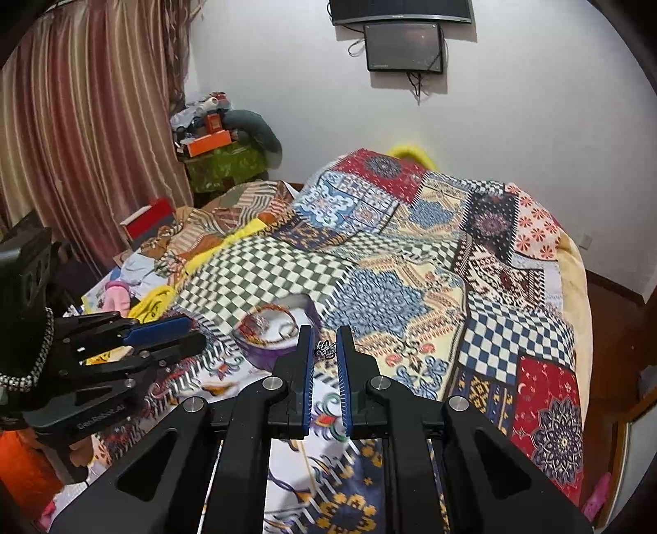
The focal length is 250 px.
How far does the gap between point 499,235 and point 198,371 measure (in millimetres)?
646

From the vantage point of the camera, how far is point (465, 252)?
402 millimetres

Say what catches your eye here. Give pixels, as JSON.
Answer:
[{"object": "small silver ring", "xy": [325, 350]}]

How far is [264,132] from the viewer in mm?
1472

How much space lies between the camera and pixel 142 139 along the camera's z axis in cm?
130.1

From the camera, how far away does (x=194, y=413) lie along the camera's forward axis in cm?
6.2

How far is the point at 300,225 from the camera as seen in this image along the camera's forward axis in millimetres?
532

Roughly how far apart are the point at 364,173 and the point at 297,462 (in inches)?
25.73

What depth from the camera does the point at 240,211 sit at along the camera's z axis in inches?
40.71

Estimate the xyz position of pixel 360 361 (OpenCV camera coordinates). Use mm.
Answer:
(16, 35, 93)

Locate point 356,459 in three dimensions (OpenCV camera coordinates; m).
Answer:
(0.029, 0.149, 0.160)

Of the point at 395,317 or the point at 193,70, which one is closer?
the point at 395,317

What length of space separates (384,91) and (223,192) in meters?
1.153

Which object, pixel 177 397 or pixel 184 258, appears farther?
pixel 184 258

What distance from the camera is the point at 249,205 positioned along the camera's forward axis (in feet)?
3.572

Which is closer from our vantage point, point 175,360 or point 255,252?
point 175,360

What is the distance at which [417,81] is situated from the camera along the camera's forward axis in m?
0.961

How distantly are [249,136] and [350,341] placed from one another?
1.717 m
